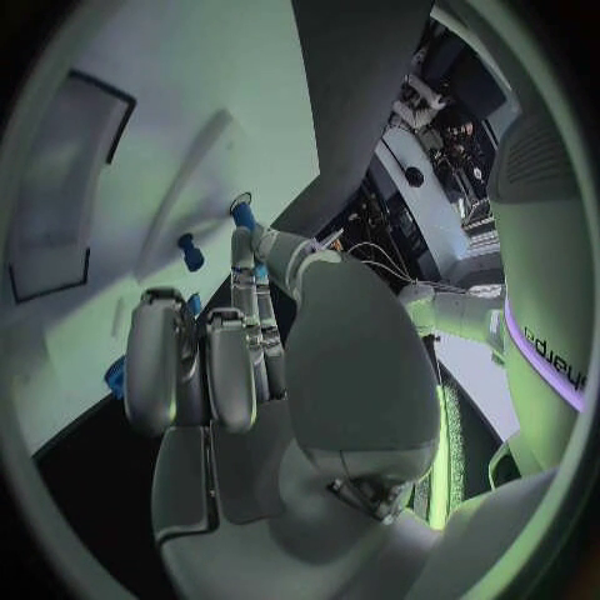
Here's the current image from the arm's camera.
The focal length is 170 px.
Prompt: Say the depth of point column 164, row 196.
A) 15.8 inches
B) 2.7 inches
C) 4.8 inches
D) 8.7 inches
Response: B) 2.7 inches

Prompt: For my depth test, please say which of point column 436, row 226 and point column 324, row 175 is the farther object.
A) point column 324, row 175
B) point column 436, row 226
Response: B) point column 436, row 226

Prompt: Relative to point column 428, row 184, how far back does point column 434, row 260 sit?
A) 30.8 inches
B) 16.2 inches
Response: B) 16.2 inches

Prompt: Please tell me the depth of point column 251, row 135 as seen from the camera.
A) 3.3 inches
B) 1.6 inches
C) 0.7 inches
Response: A) 3.3 inches

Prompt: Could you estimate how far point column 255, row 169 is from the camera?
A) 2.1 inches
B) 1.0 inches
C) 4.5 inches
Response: C) 4.5 inches

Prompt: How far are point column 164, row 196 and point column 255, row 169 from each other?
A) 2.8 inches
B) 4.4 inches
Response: A) 2.8 inches

